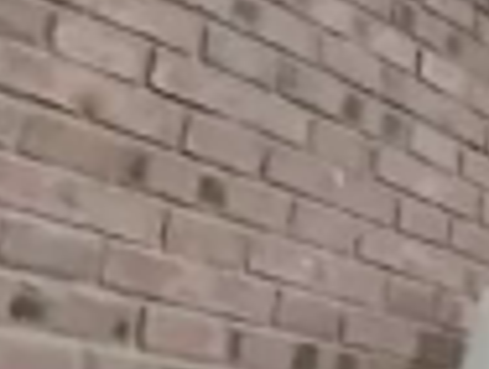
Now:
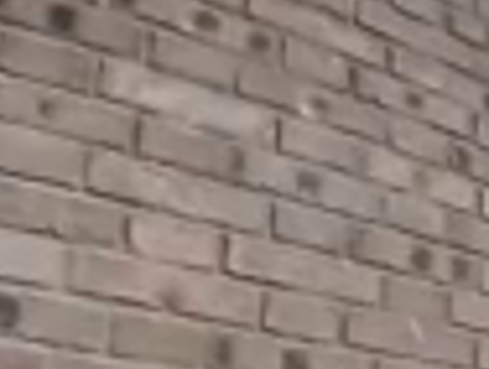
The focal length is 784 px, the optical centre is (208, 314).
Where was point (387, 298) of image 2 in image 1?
[313, 142]
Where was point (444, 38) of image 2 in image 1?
out of view
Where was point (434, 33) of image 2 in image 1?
out of view
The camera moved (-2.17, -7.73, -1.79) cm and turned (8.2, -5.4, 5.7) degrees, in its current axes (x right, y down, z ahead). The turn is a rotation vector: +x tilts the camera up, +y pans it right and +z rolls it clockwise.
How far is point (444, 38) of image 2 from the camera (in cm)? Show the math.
In image 1: out of view, so can't triangulate
Estimated depth ≈ 115.4 cm
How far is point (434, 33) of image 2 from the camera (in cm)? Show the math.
In image 1: out of view, so can't triangulate
Estimated depth ≈ 114.2 cm
